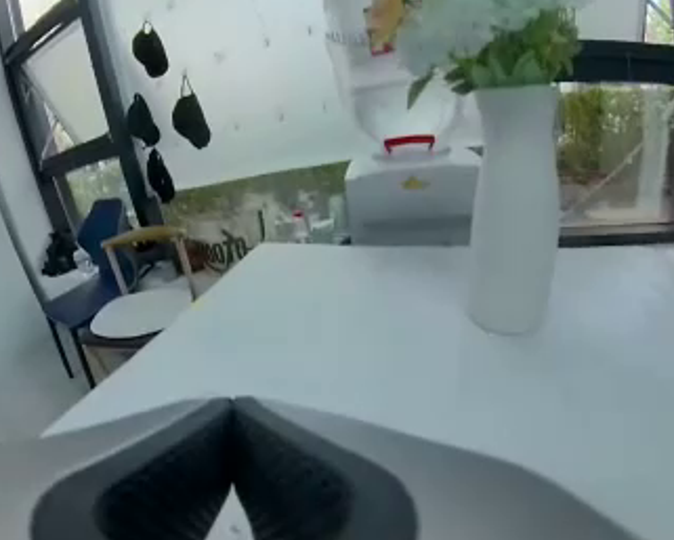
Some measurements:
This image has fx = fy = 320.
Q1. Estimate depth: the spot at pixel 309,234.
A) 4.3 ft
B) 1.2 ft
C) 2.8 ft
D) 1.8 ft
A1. A

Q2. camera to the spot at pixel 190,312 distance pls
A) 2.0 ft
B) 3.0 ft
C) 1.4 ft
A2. C

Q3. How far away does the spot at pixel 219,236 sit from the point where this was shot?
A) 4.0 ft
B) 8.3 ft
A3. A

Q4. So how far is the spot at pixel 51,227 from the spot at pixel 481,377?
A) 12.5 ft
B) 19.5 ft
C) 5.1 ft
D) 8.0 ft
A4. D

